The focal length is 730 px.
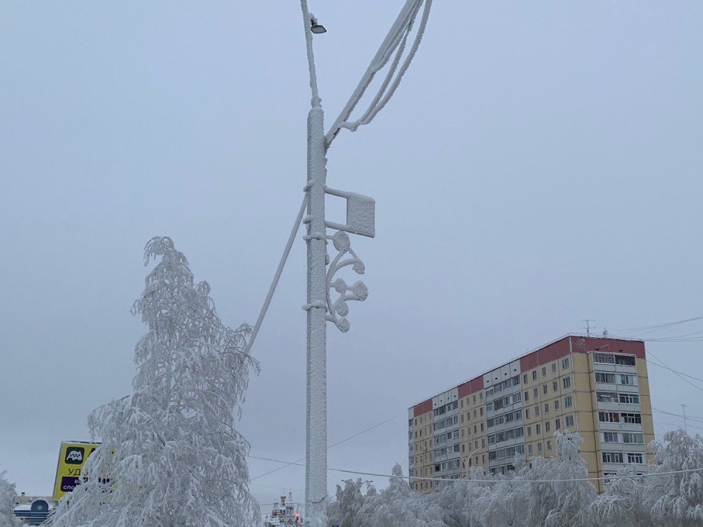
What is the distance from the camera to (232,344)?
18124 mm

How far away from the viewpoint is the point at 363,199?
9912 mm

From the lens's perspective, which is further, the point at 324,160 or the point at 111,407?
the point at 111,407

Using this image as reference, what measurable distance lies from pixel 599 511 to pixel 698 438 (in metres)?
9.55

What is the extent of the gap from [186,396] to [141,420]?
3.89 feet

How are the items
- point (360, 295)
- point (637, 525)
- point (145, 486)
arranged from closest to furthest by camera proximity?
1. point (360, 295)
2. point (145, 486)
3. point (637, 525)

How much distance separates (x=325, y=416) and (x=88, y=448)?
2170 centimetres

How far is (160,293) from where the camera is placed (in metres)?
17.4

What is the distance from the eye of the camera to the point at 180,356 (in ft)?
55.0

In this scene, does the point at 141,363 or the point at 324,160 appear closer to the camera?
the point at 324,160

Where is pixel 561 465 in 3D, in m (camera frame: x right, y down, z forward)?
(16.34, 15.72, 54.99)

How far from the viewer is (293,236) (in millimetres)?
10791

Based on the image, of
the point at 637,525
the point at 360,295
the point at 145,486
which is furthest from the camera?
the point at 637,525

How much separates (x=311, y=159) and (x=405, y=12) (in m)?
3.05

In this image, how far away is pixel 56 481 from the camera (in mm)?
25584

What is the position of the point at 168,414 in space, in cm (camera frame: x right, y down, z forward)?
(-407, 337, 1641)

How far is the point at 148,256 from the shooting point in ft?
57.8

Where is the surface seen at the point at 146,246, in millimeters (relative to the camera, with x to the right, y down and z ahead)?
(-4823, -399, 17642)

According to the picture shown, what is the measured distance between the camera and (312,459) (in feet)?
29.1

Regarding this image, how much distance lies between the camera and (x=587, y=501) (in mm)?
51964

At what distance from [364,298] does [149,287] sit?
913 centimetres

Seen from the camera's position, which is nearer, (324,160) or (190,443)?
(324,160)

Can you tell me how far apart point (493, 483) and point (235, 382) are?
66040 mm
